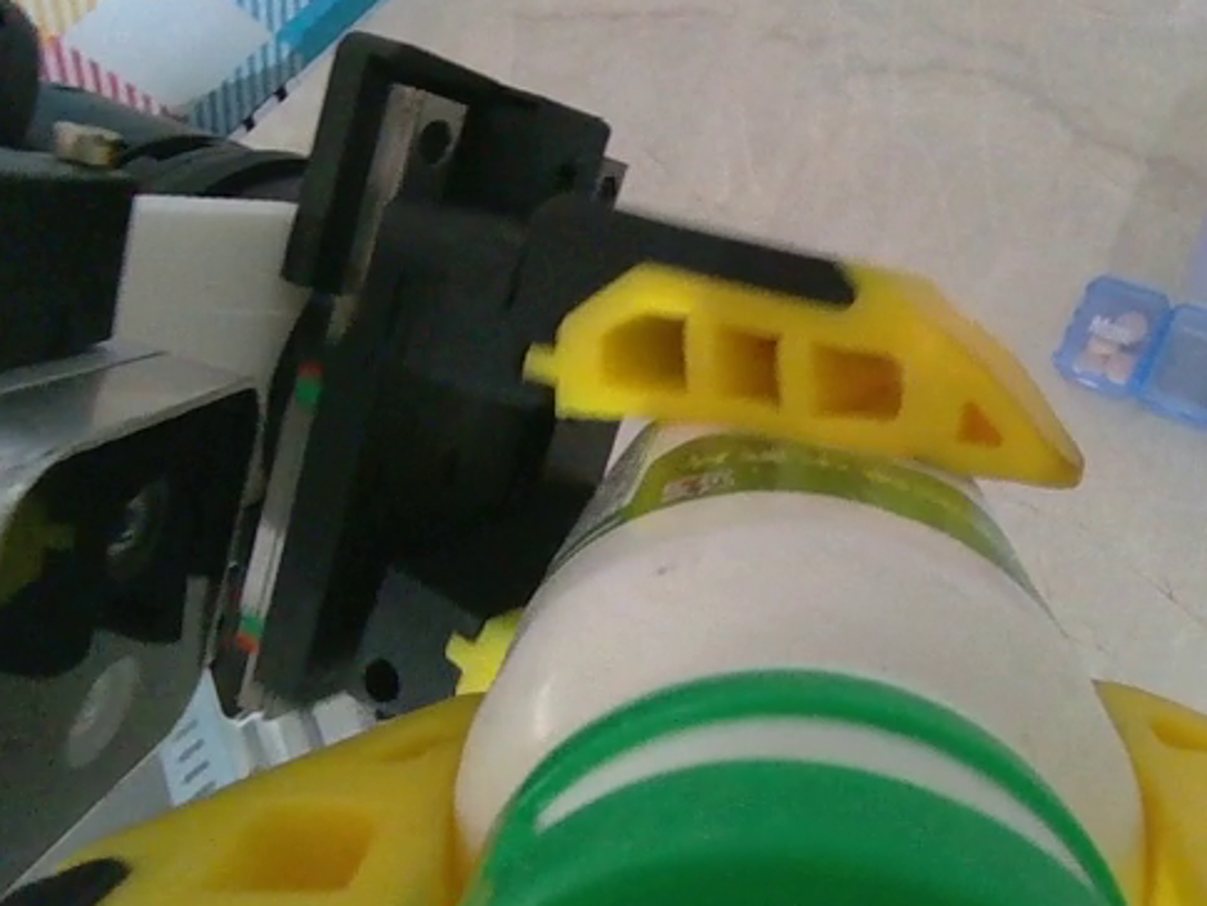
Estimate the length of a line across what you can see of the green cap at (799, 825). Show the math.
Actual size ≈ 3.3 cm
Edges: (501, 825), (1076, 825)
Apparent size = 1076 - 501 = 575 px
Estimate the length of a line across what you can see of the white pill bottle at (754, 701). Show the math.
Actual size ≈ 4.2 cm
Edges: (486, 701), (1098, 701)
Apparent size = 1098 - 486 = 612 px
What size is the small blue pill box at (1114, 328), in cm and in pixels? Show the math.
Actual size ≈ 4.0 cm
Edges: (1088, 387), (1134, 285)
Apparent size = √((1134 - 1088)² + (387 - 285)²) = 112 px
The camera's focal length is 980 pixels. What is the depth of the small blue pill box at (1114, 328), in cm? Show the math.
Depth = focal length · actual size / apparent size = 980 · 4.0 / 112 = 35.0 cm
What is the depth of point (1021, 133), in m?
0.405
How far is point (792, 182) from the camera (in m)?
0.440
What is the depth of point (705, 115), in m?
0.472
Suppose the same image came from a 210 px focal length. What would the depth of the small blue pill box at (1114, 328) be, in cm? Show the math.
Depth = focal length · actual size / apparent size = 210 · 4.0 / 112 = 7.5 cm
